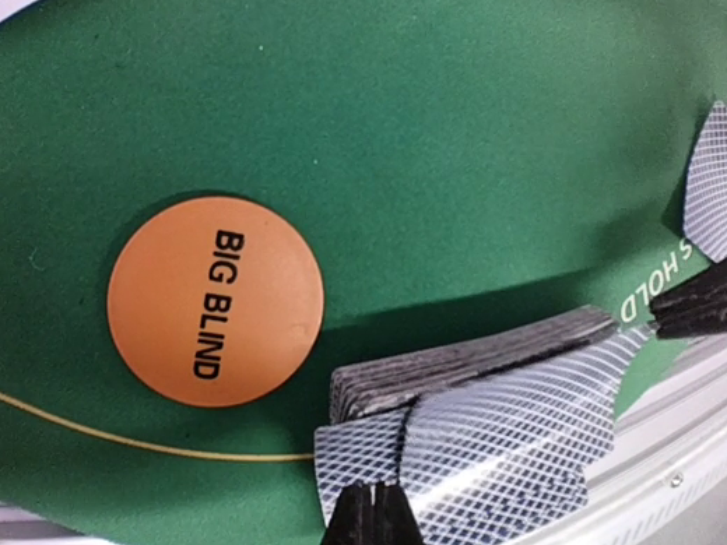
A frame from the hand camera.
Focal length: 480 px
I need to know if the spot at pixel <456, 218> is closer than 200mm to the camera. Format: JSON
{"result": true}
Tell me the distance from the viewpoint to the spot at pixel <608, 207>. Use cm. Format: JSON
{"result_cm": 14.1}
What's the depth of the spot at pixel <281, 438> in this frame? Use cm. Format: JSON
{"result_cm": 11.9}
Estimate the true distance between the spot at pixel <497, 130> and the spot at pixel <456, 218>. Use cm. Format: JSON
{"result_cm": 2.6}
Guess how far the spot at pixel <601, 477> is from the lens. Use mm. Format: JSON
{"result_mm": 187}
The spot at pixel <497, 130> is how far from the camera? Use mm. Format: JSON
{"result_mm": 119}
